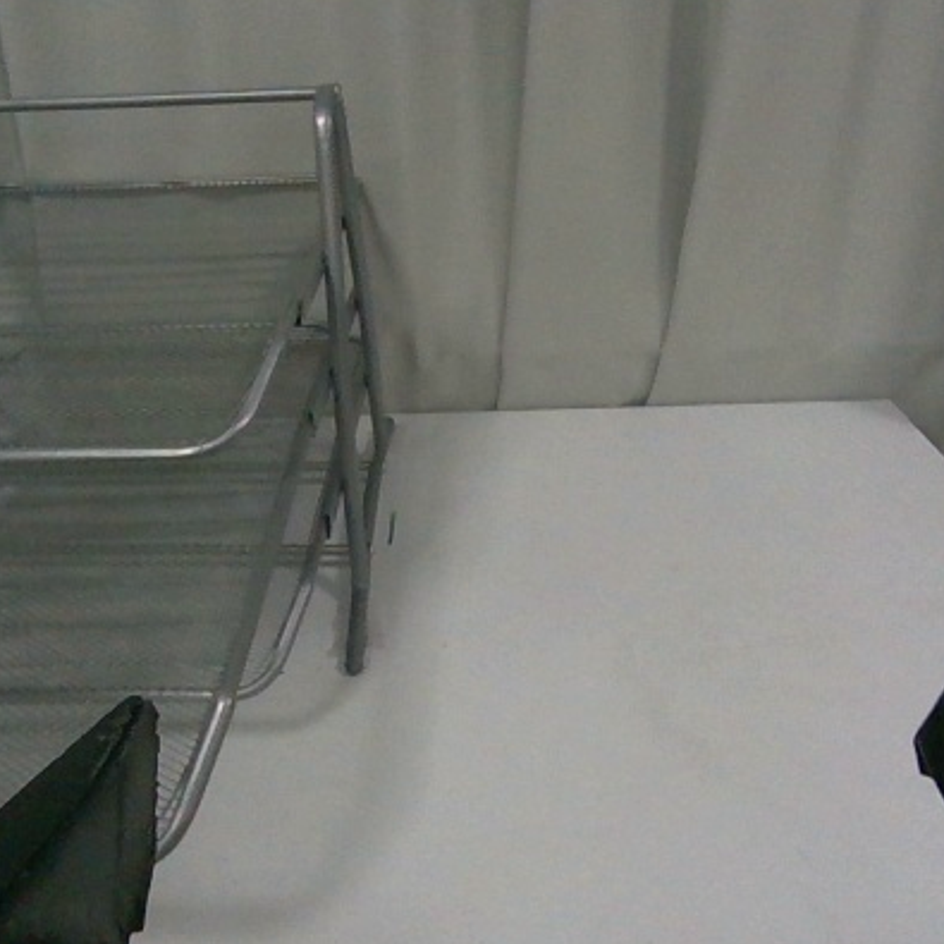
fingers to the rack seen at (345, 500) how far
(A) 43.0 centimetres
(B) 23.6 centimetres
A
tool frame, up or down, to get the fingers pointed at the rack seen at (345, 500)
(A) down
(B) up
A
